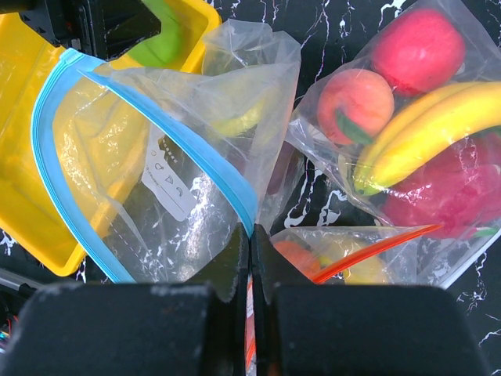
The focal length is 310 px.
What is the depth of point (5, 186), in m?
0.447
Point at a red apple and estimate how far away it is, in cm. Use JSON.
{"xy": [419, 50], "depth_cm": 27.5}
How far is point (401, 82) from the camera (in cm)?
28.9
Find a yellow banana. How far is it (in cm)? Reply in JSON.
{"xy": [470, 111], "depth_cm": 24.4}
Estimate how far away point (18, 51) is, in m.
0.399
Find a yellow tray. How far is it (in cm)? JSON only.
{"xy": [30, 218], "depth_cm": 42.3}
